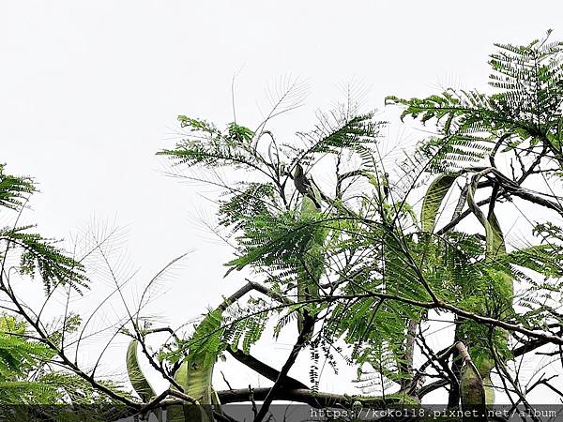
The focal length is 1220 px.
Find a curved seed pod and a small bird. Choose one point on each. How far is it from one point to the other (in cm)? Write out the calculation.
Curved seed pod: at (492, 251), depth ≈ 221.4 cm
Small bird: at (304, 185), depth ≈ 268.5 cm
Gap across the image ≈ 35.8 cm
Depth gap = 268.5 - 221.4 = 47.1 cm
Straight-line distance = √(gap across the image² + depth gap²) = √(35.8² + 47.1²) = 59.2 cm
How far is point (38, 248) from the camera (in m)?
2.59
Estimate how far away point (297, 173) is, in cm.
270.8
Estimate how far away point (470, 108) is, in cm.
214.6
